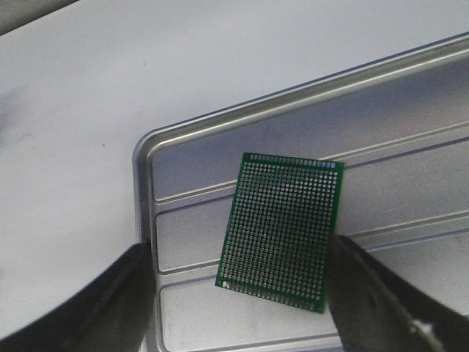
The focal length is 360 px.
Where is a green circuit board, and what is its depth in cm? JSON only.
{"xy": [286, 201], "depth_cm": 20.6}
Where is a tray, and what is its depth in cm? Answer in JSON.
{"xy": [390, 116], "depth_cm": 20.3}
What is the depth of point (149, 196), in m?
0.235
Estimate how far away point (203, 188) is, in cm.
22.7
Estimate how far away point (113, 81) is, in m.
0.284
